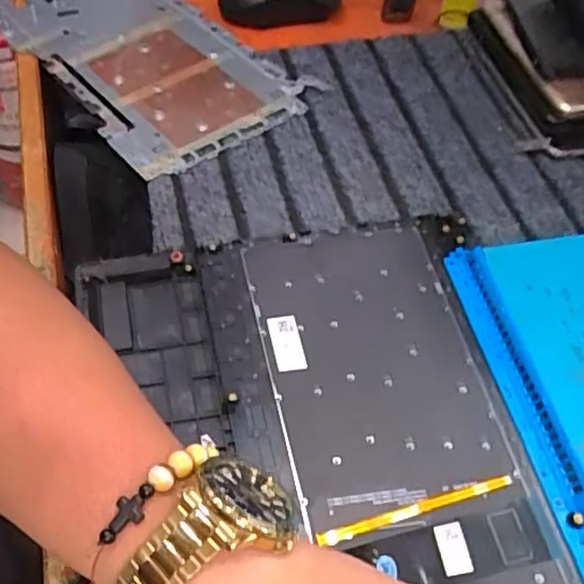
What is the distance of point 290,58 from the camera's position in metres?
0.570

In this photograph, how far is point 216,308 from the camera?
376 mm

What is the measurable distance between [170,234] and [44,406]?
7.74 inches

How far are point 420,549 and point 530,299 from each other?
0.193 meters

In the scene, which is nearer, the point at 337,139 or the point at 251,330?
the point at 251,330

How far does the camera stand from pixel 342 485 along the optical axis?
0.311 m

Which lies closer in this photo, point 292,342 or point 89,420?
point 89,420

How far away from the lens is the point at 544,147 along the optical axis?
50.5 cm

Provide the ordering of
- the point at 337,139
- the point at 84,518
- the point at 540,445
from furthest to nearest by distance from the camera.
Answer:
1. the point at 337,139
2. the point at 540,445
3. the point at 84,518

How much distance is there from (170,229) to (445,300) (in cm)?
17.4

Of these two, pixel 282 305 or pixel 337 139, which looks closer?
pixel 282 305

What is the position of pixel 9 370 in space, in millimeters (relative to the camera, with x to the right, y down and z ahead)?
(-117, 32, 251)

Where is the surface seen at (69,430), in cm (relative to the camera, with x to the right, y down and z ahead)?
(-8.5, 5.3, 23.2)

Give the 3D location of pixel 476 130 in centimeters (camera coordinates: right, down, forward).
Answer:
(12.6, -10.9, 51.3)

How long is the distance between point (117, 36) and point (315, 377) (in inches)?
14.79

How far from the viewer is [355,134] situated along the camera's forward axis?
49.9 cm

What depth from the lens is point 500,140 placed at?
1.660 ft

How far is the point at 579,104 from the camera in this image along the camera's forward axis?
1.692ft

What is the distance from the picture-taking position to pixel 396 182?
1.548 ft

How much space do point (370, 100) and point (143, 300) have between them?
0.257 meters

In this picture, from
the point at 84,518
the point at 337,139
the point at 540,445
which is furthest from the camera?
the point at 337,139

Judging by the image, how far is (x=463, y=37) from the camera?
600 mm

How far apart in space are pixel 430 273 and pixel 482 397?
0.284 feet
